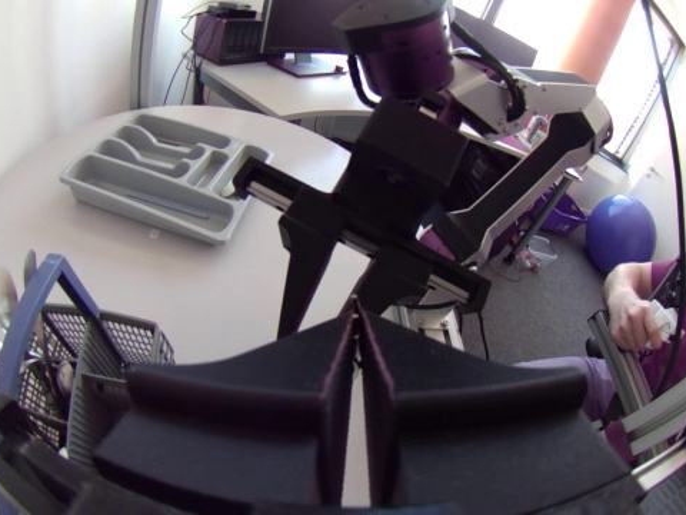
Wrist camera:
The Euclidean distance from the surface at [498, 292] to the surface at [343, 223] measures 178 cm.
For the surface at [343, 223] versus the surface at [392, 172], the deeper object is the surface at [343, 223].
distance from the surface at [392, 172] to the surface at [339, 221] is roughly 4 cm
